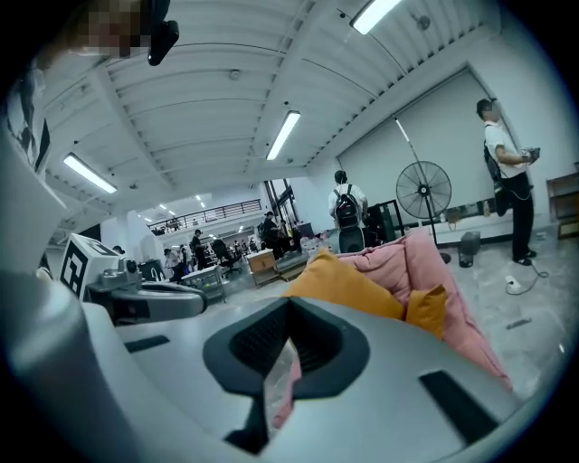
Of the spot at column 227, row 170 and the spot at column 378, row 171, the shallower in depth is the spot at column 378, row 171.
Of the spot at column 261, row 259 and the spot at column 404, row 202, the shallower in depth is the spot at column 404, row 202.
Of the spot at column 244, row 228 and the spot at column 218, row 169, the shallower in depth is the spot at column 218, row 169.
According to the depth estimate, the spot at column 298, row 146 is 2.91 metres from the camera.
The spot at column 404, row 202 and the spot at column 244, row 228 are 4.68 metres apart.
